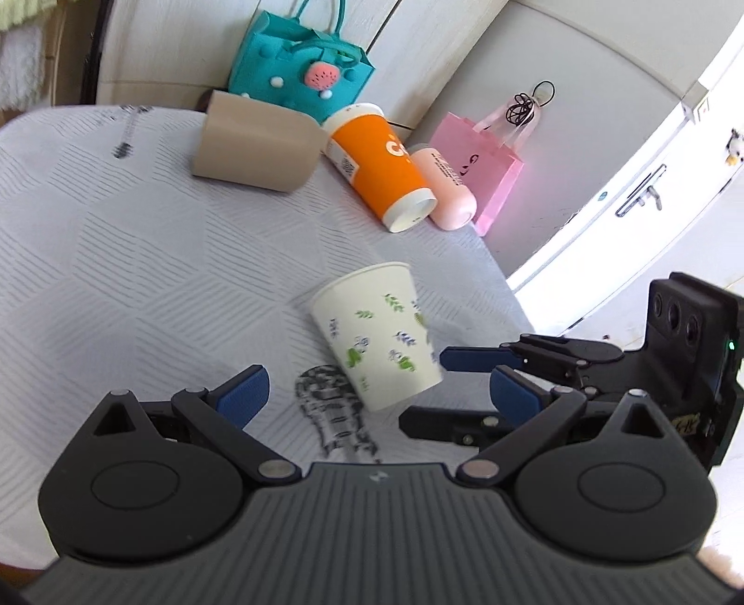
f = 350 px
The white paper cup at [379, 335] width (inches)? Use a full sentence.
A gripper closing on the white paper cup at [379, 335] needs an opening of about 2.4in.
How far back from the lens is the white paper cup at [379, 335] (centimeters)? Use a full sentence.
The depth of the white paper cup at [379, 335] is 19.9cm.
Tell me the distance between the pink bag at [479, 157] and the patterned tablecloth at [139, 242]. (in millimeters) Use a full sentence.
The straight-line distance between the pink bag at [479, 157] and the patterned tablecloth at [139, 242] is 896mm.
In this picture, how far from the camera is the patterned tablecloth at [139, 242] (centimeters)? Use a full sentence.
The camera is separated from the patterned tablecloth at [139, 242] by 19.7cm.
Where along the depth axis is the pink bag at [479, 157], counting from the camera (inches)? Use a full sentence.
In camera coordinates, the pink bag at [479, 157] has a depth of 35.2in.
